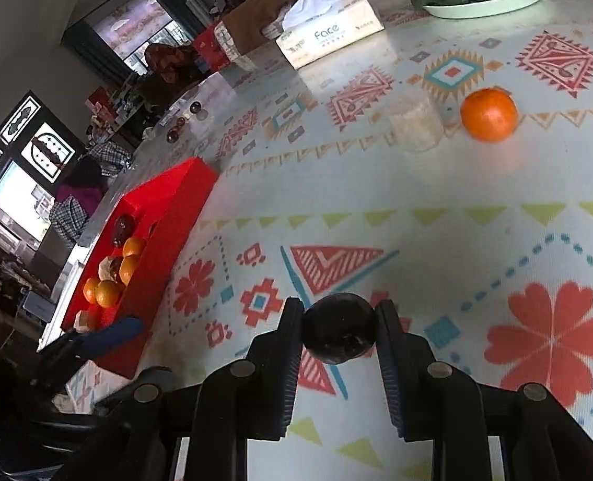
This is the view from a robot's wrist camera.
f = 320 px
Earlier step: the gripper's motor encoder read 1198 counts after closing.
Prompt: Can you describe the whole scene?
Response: A black two-fingered gripper holds a dark round object over a table with a white cloth printed with red flowers, triangles and other geometric shapes. A red tray of small fruits sits on the left, while an orange fruit, a small translucent cup and a tissue box are farther back. Beyond the table is a cluttered room with windows.

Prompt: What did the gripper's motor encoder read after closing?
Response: The encoder read 1198 counts after the gripper closed.

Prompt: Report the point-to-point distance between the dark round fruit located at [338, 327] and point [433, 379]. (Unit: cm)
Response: Roughly 4.2 cm.

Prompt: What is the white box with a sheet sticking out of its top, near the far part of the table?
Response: A tissue box

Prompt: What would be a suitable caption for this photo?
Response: A black gripper holds a dark, shiny round object above a colorfully patterned tablecloth.

